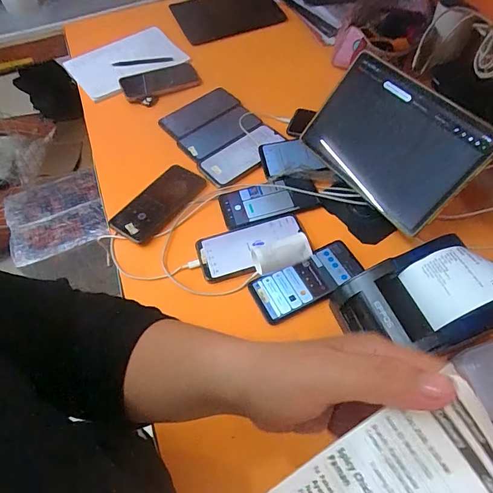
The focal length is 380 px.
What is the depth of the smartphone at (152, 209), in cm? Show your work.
Opposite edges: (122, 236), (195, 173)
Physical size across the view ≈ 16.9 cm
Size in the image = √((195 - 122)² + (236 - 173)²) = 96 px
Distance = focal length · physical size / size in the image = 380 · 16.9 / 96 = 66.9 cm
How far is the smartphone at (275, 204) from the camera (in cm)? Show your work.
Opposite edges: (221, 213), (315, 188)
Physical size across the view ≈ 16.8 cm
Size in the image = √((315 - 221)² + (213 - 188)²) = 97 px
Distance = focal length · physical size / size in the image = 380 · 16.8 / 97 = 65.8 cm
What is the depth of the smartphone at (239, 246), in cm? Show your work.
Opposite edges: (199, 261), (303, 231)
Physical size across the view ≈ 17.3 cm
Size in the image = √((303 - 199)² + (261 - 231)²) = 108 px
Distance = focal length · physical size / size in the image = 380 · 17.3 / 108 = 60.9 cm
